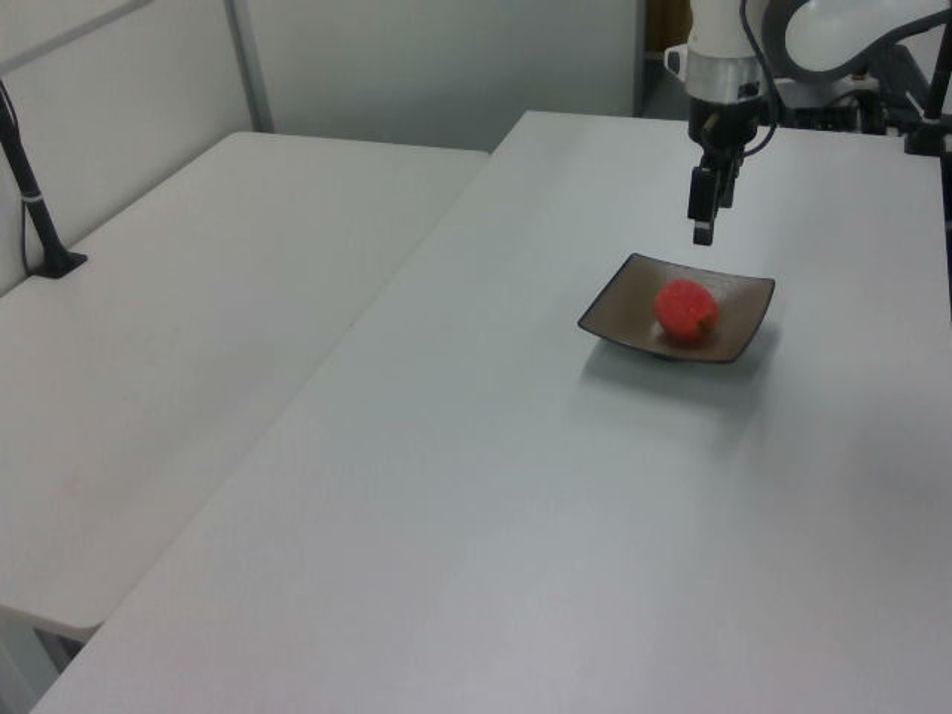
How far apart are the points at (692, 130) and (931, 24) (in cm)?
26.9
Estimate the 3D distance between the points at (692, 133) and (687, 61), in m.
0.08
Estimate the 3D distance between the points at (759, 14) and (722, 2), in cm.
4.0
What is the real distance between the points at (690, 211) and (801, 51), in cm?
23.3
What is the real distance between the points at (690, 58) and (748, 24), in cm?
7.0
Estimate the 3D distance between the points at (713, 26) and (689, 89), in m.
0.08
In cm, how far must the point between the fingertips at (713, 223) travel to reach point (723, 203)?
4.4
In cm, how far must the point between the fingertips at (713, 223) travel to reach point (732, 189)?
5.1
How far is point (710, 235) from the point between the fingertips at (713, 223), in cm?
5.2
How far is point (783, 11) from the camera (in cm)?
81.1
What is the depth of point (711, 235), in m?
1.04
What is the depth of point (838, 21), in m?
0.79
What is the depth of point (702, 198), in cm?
99.6
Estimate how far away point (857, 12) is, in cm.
78.6
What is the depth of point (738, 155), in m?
1.03
